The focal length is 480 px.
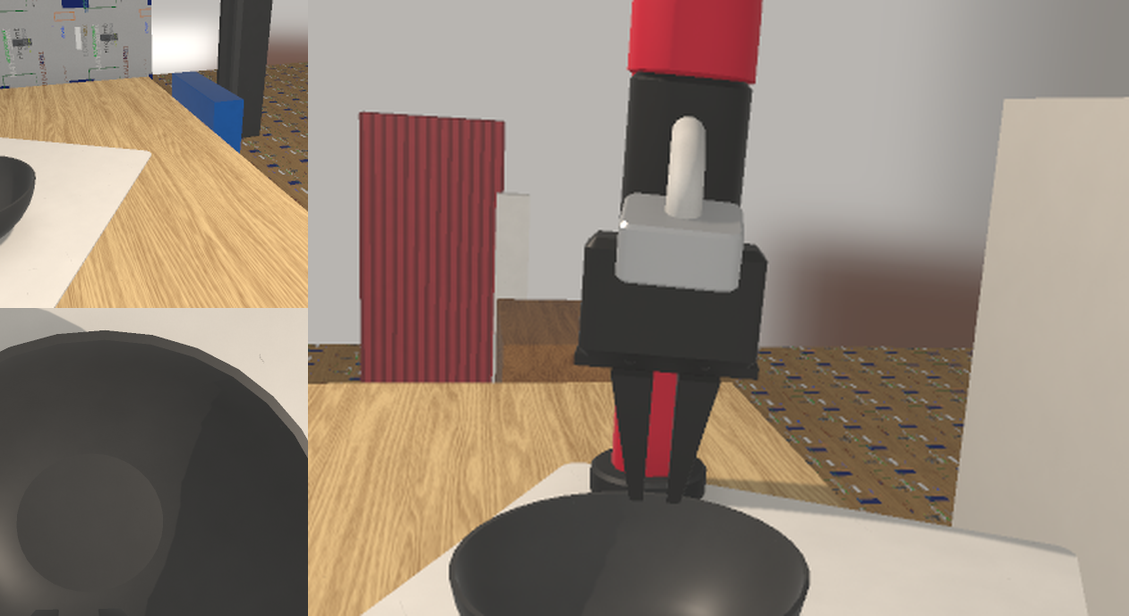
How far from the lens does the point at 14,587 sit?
8.94 inches

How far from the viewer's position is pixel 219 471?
219mm

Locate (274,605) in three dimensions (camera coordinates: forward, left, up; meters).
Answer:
(0.212, -0.050, -0.061)

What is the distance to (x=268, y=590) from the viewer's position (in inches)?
8.48

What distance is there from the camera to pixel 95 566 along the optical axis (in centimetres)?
23.6

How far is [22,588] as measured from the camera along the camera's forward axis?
9.00 inches

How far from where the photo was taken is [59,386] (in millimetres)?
190

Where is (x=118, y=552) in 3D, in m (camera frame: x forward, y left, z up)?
(0.236, 0.018, -0.045)

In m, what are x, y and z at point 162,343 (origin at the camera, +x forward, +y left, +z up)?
(0.158, -0.002, 0.038)

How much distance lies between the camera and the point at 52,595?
0.234m

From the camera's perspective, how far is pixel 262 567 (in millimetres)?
218

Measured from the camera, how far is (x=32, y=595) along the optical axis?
23.0cm
